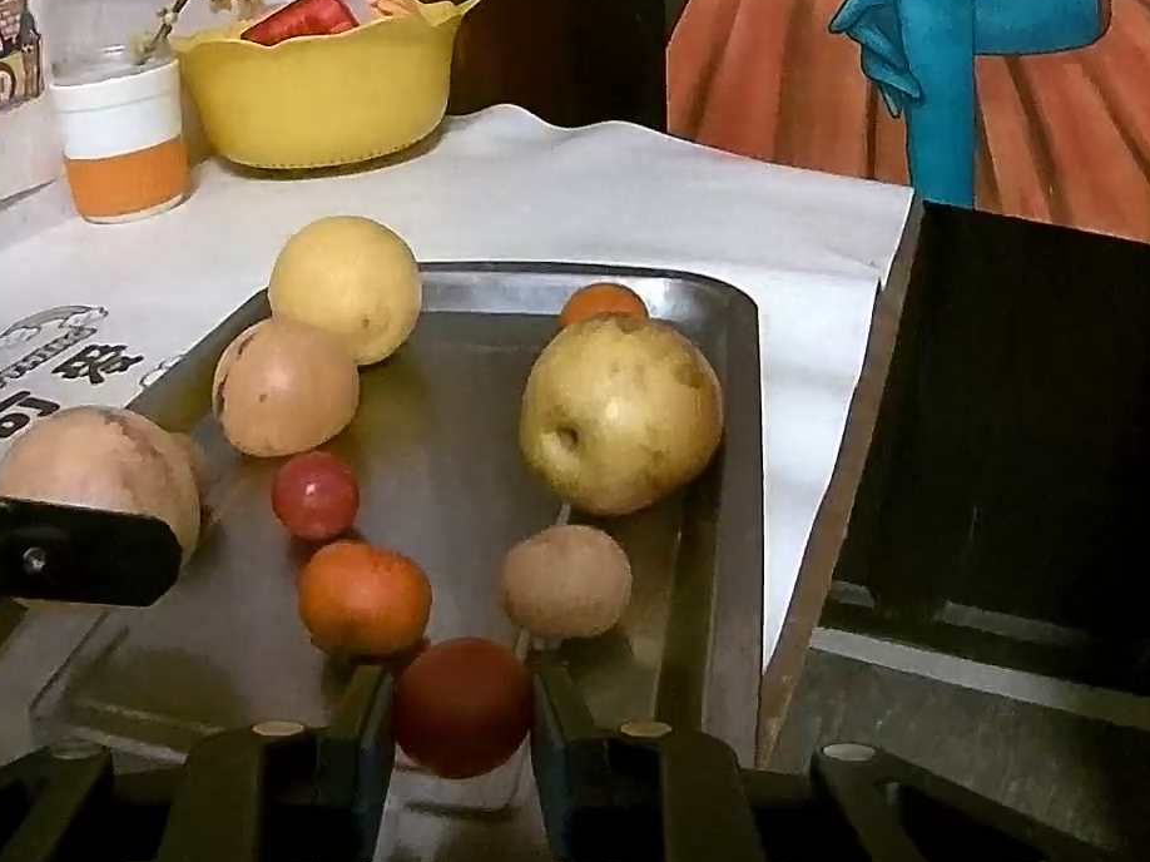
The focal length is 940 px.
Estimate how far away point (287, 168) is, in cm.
58.6
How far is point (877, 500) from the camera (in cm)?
97.1
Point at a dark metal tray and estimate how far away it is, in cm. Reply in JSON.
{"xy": [224, 652], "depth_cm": 21.9}
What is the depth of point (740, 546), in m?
0.21
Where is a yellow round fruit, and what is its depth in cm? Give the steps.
Location: (350, 278)
Endpoints: (286, 245), (415, 322)
Size in the image = √((415 − 286)² + (322 − 245)²) = 150 px
True size ≈ 5.5 cm
Distance = focal length × true size ÷ size in the image = 940 × 5.5 ÷ 150 = 34.5 cm
